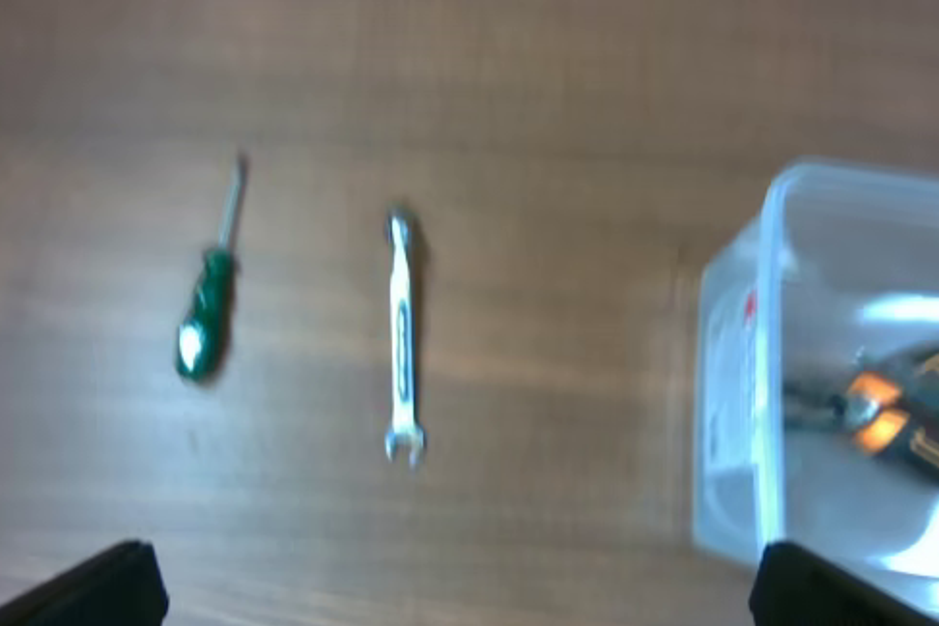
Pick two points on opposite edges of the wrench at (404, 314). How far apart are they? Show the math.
Real size ≈ 13.4 cm
Edges: (404, 211), (404, 445)
Apparent size = 445 − 211 = 234 px
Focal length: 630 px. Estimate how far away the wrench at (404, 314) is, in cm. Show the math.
Distance from the camera = focal length × real size / apparent size = 630 × 13.4 / 234 = 36.1 cm
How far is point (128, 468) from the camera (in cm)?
32.1
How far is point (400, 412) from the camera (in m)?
0.332
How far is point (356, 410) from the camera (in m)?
0.336
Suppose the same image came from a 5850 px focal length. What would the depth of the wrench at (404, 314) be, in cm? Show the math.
Distance from the camera = focal length × real size / apparent size = 5850 × 13.4 / 234 = 335.0 cm
